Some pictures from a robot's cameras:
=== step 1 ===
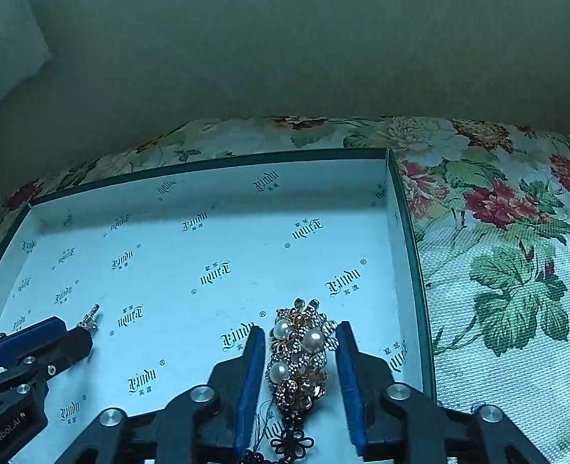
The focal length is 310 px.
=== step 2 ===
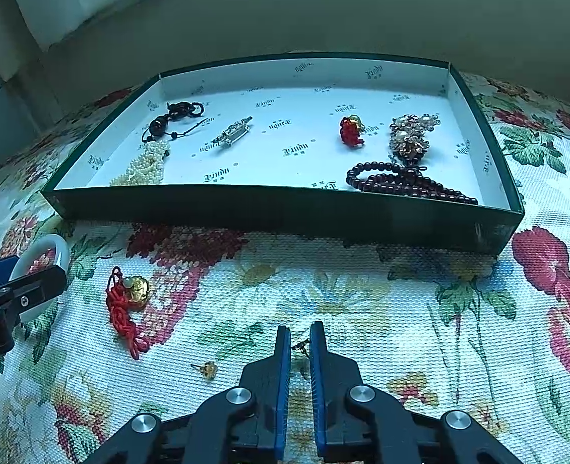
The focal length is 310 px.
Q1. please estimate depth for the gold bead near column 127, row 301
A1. 152mm

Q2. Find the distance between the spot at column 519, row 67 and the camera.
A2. 338mm

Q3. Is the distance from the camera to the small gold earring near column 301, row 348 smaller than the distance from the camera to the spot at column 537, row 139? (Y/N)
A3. Y

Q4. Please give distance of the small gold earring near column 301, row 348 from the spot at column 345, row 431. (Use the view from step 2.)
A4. 69mm

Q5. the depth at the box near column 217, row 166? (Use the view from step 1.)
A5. 195mm

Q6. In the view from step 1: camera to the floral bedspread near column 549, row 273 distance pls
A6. 135mm

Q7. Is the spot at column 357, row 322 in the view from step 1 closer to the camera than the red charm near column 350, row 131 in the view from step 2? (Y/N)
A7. Y

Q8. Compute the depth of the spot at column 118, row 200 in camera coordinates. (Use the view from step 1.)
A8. 219mm

